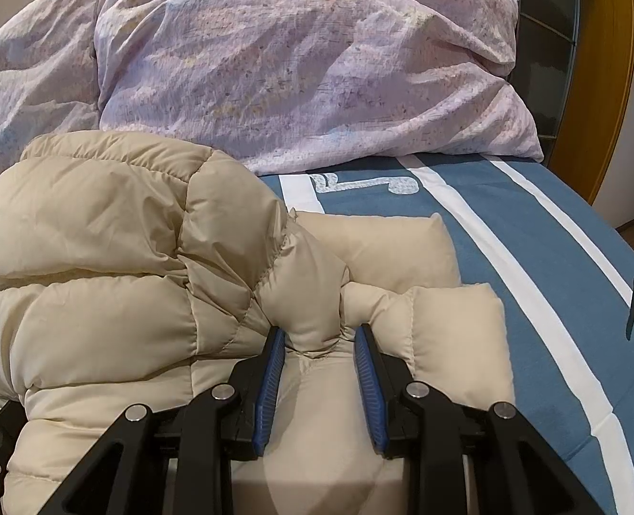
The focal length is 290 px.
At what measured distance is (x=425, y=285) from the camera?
116mm

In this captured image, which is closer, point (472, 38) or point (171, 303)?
point (171, 303)

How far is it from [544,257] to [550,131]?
129.5 cm

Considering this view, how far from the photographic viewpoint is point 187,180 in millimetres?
100

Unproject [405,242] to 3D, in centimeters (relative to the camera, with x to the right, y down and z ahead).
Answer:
(3.7, -0.7, 12.1)

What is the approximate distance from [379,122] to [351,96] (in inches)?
1.55

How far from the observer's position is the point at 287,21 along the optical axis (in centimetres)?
19.9

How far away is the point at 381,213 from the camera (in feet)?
0.77

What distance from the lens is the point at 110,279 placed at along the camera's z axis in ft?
0.26

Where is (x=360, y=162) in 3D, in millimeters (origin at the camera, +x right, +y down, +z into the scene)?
(46, -100, 299)

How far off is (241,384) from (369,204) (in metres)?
0.20

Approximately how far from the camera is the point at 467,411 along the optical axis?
6.7 cm

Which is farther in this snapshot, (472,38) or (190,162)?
(472,38)

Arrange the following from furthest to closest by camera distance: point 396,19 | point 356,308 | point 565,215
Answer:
point 565,215
point 396,19
point 356,308

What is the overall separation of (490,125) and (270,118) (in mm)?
253

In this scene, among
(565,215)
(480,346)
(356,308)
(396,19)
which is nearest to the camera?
(480,346)

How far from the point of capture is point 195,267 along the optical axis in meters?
0.10

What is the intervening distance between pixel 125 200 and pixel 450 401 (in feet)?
0.39

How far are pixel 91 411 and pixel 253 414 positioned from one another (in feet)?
0.19

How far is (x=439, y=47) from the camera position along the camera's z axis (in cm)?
23.2

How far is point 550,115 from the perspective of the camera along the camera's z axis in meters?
0.88

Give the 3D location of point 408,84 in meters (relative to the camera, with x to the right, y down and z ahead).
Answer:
(0.088, -0.167, 0.237)

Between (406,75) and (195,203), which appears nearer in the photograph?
(195,203)
